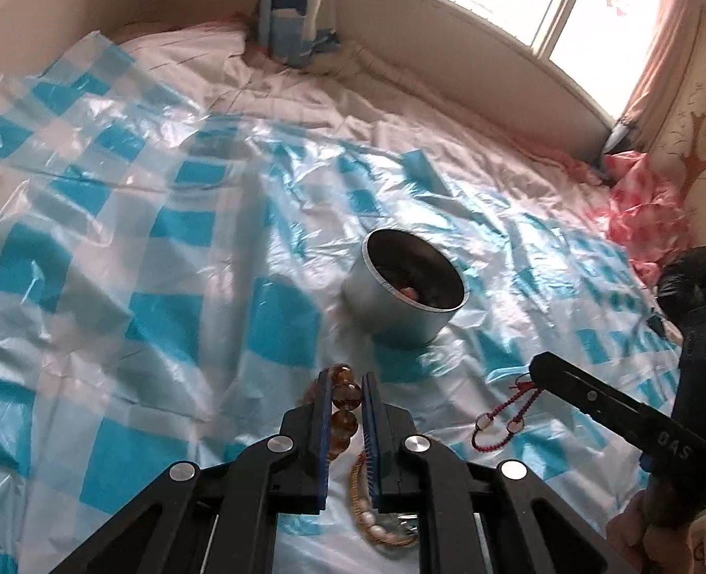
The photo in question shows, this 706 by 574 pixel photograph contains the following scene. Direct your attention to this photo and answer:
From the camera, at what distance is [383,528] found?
0.463 feet

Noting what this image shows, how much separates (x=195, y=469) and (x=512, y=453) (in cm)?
23.7

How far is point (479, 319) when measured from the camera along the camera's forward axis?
0.31 m

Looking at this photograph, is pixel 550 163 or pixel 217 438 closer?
pixel 217 438

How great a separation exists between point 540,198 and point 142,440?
39.92 inches

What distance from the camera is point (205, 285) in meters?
0.22

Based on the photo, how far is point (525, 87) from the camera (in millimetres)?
927

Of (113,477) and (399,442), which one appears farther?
(113,477)

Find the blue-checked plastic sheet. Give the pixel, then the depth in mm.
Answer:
(112, 255), 195 mm

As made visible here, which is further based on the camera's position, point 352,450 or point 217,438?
point 352,450

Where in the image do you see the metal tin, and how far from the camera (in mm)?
[398, 310], 230 mm

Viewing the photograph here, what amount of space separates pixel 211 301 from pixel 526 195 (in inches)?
34.05

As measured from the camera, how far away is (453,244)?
15.58 inches

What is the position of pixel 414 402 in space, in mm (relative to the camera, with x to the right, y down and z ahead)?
(46, 84, 221)

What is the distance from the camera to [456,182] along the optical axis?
0.57 meters

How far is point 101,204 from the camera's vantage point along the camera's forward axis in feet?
0.68

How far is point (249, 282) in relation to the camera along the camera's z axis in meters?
0.23

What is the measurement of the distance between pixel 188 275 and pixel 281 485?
0.641ft

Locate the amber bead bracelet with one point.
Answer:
(344, 402)

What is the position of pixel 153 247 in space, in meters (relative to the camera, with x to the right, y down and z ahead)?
(-0.159, -0.034, 0.219)
